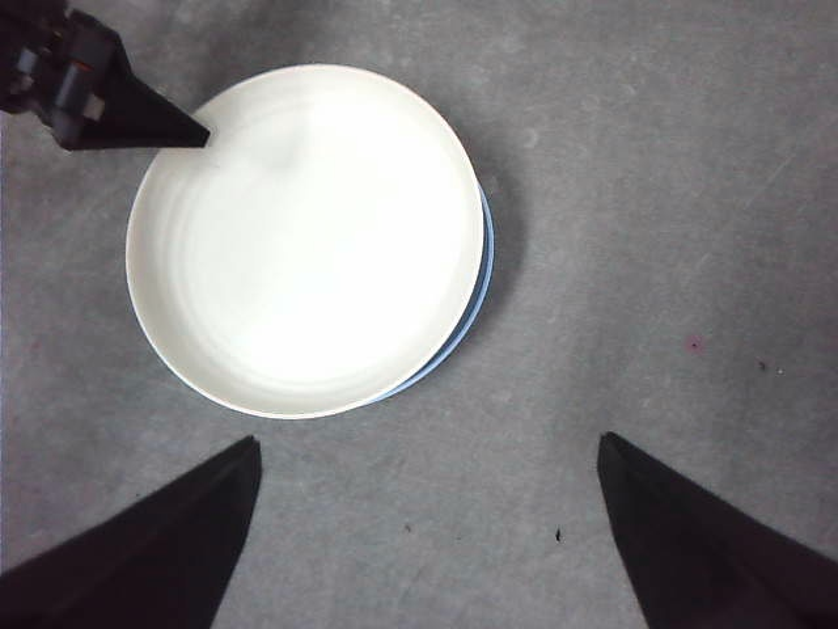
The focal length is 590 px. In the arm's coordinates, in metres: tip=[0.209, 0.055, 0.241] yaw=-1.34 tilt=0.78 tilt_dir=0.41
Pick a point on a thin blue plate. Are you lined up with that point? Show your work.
Thin blue plate: pixel (478, 295)
Where the gripper would land, going straight down: (494, 518)
Offset right in the picture: about -0.003 m
Offset up in the picture: about 0.122 m
Picture right, in the arm's axes = (cos(yaw), sin(yaw)) = (cos(-1.34), sin(-1.34)) = (0.229, -0.973)
Picture up, in the arm's axes = (-sin(yaw), cos(yaw)) = (0.973, 0.229)
Move = offset right * picture right + offset up * picture up = -0.003 * (0.229, -0.973) + 0.122 * (0.973, 0.229) = (0.118, 0.031) m
Goal = tip + move = (0.209, 0.055) + (0.118, 0.031) = (0.327, 0.086) m
Distance to move = sqrt(0.118^2 + 0.031^2) = 0.122 m
Lined up (within 0.02 m)? 0.122 >= 0.02, so no
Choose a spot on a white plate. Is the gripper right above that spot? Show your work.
White plate: pixel (308, 243)
Where the gripper would land, going straight down: (494, 518)
Offset right in the picture: about -0.109 m
Offset up in the picture: about 0.161 m
Picture right, in the arm's axes = (cos(yaw), sin(yaw)) = (cos(-1.34), sin(-1.34)) = (0.229, -0.973)
Picture up, in the arm's axes = (-sin(yaw), cos(yaw)) = (0.973, 0.229)
Move = offset right * picture right + offset up * picture up = -0.109 * (0.229, -0.973) + 0.161 * (0.973, 0.229) = (0.132, 0.143) m
Goal = tip + move = (0.209, 0.055) + (0.132, 0.143) = (0.341, 0.198) m
Distance to move = sqrt(0.132^2 + 0.143^2) = 0.195 m
Lined up (within 0.02 m)? 0.195 >= 0.02, so no
